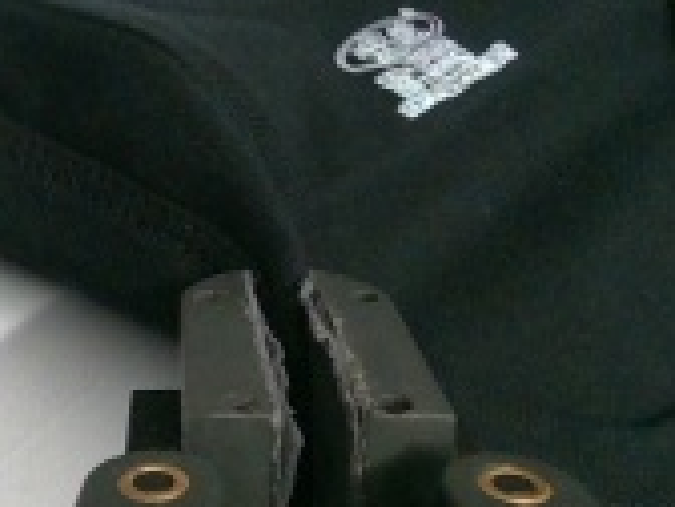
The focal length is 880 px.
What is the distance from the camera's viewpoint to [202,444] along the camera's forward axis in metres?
0.077

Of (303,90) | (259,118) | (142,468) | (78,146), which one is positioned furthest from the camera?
(303,90)

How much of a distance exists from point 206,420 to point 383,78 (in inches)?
4.29

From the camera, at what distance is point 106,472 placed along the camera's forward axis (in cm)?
6.9

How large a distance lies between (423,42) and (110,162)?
8.9cm

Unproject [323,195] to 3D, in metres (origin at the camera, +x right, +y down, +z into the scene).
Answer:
(-0.003, -0.009, 0.143)

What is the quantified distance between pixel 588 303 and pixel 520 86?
0.146ft

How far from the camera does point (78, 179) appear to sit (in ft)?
0.365

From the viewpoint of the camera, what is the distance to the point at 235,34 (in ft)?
0.542

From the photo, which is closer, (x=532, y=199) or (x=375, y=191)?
(x=375, y=191)

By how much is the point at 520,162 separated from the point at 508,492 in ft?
0.353

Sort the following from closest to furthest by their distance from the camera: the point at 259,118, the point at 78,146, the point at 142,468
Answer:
the point at 142,468, the point at 78,146, the point at 259,118

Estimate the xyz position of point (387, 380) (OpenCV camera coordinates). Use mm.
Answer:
(4, 12, 84)

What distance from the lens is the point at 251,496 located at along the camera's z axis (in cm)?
7.7

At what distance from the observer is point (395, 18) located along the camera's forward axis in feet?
0.605

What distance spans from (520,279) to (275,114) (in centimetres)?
5.3

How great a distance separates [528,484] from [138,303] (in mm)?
62

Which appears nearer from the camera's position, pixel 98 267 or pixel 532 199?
pixel 98 267

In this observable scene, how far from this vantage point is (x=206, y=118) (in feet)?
0.361

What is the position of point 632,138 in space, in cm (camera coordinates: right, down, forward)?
(5.8, -2.3, 18.9)

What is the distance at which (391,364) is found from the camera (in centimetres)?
8.7

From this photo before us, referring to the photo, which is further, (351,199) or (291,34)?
(291,34)

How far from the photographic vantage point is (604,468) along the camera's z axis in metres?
0.147
